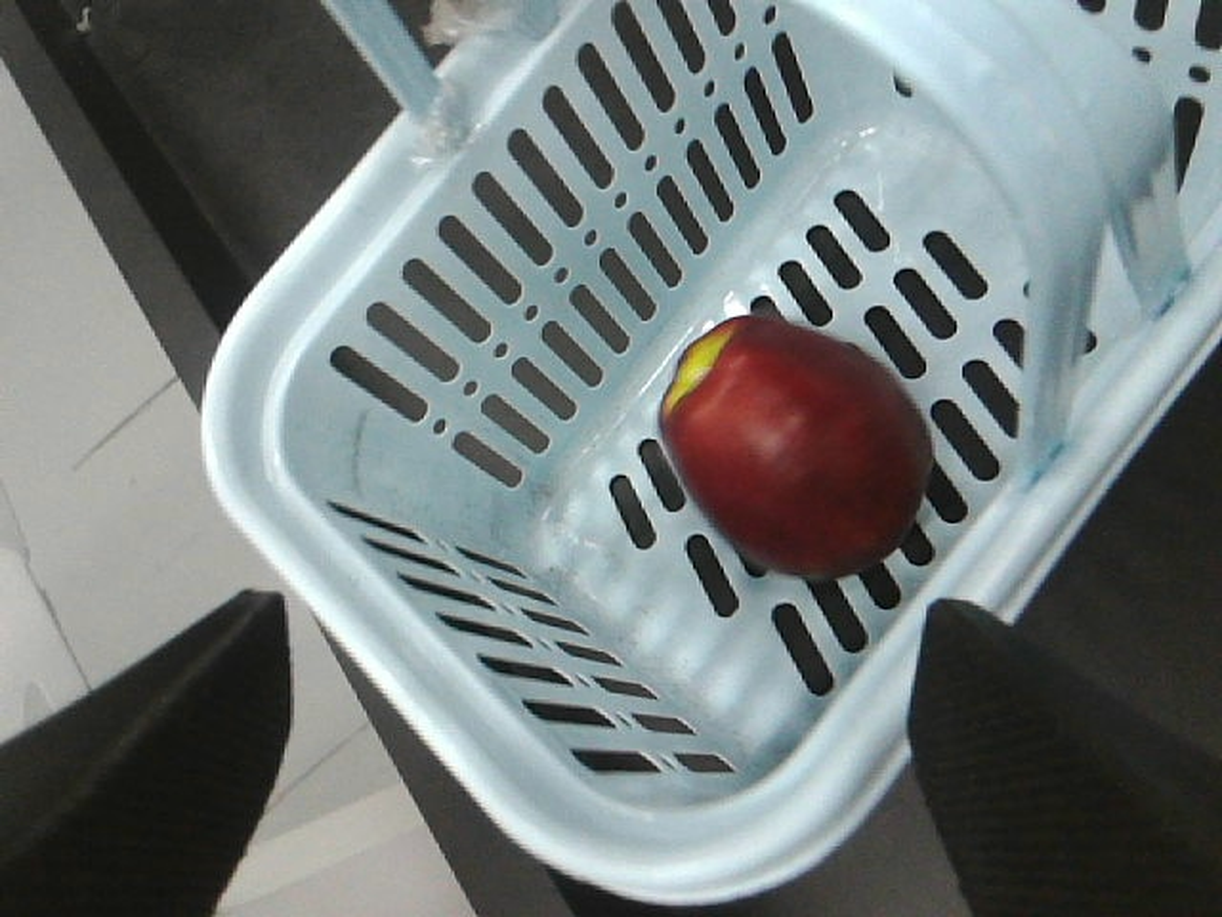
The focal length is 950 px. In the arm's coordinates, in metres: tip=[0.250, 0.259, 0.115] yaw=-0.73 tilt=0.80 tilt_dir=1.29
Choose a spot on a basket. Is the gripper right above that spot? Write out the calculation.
Basket: at (936, 180)
Where the gripper would land: (859, 729)
Offset right in the picture ≈ 0.040 m
Offset up in the picture ≈ 0.190 m
Picture right, in the arm's axes = (cos(yaw), sin(yaw)) = (cos(-0.73), sin(-0.73)) = (0.745, -0.667)
Picture up, in the arm's axes = (-sin(yaw), cos(yaw)) = (0.667, 0.745)
Move = offset right * picture right + offset up * picture up = 0.040 * (0.745, -0.667) + 0.190 * (0.667, 0.745) = (0.157, 0.115) m
New position = tip + move = (0.250, 0.259) + (0.157, 0.115) = (0.407, 0.374) m
Distance to move = sqrt(0.157^2 + 0.115^2) = 0.195 m
Lined up (within 0.02 m)? 0.195 >= 0.02, so no
